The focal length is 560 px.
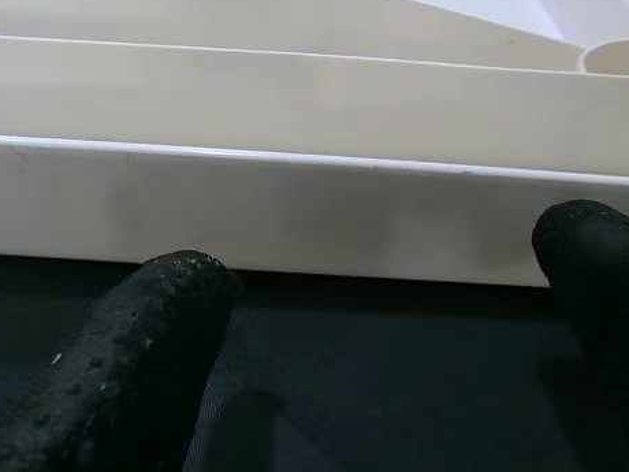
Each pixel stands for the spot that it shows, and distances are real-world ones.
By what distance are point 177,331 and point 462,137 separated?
9.1 cm

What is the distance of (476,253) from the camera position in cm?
11.9

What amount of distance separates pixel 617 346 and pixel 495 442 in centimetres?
4.5

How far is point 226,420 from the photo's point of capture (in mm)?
118

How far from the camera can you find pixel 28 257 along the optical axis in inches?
5.72

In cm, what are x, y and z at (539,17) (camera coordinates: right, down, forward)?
(10.1, -9.9, 23.9)

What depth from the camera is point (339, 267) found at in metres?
0.126

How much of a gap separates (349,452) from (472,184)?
5.9cm

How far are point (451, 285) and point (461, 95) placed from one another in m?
0.048

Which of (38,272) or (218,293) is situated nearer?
(218,293)

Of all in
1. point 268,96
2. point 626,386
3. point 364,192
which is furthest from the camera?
point 268,96

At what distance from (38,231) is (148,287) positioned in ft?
0.202

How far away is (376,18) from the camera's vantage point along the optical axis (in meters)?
0.161

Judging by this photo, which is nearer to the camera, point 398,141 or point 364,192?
point 364,192

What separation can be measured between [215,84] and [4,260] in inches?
2.74

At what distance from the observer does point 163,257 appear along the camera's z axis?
90 millimetres

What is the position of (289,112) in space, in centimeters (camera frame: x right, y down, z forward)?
(-0.6, -3.1, 14.1)

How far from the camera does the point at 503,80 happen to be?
0.427 feet

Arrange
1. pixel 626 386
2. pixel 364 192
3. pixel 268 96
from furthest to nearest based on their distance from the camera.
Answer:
pixel 268 96 > pixel 364 192 > pixel 626 386

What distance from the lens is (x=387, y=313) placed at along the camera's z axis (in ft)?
0.451

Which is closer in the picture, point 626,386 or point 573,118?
point 626,386

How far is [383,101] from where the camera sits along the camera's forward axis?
0.137 metres

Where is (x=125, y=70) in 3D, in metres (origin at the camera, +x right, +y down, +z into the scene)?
(-0.047, -0.041, 0.140)
